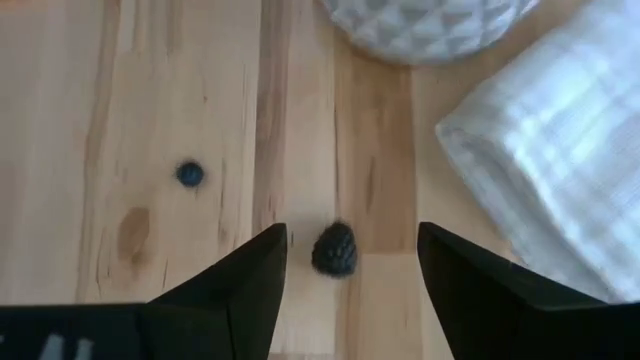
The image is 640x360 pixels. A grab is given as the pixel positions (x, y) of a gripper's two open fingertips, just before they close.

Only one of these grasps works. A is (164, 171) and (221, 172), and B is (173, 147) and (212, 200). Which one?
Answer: A

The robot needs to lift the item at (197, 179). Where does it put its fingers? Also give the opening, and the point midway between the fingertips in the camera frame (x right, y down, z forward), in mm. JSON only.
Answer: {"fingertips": [[161, 191], [222, 156]], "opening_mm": 38, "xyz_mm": [-74, -4, 178]}

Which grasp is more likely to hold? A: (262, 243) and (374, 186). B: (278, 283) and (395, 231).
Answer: B

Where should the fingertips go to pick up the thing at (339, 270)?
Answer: [[291, 245], [376, 248]]

